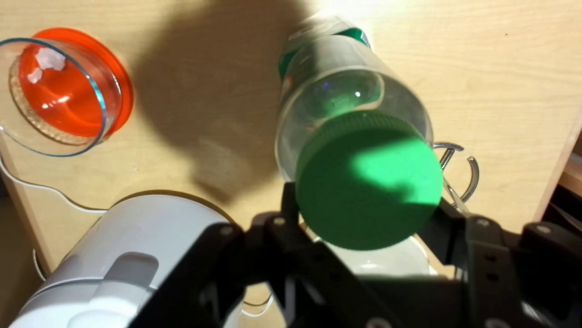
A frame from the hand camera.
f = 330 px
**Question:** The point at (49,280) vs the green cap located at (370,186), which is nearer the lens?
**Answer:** It looks like the green cap located at (370,186) is nearer.

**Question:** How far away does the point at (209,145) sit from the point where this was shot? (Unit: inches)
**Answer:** The depth is 20.4in.

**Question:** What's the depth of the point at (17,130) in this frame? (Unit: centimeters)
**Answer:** Estimated at 49.6cm.

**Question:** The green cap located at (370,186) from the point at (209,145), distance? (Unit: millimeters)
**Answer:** 424mm or so.

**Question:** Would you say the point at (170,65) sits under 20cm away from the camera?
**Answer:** No

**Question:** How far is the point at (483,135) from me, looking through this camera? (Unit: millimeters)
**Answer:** Roughly 504mm from the viewpoint.

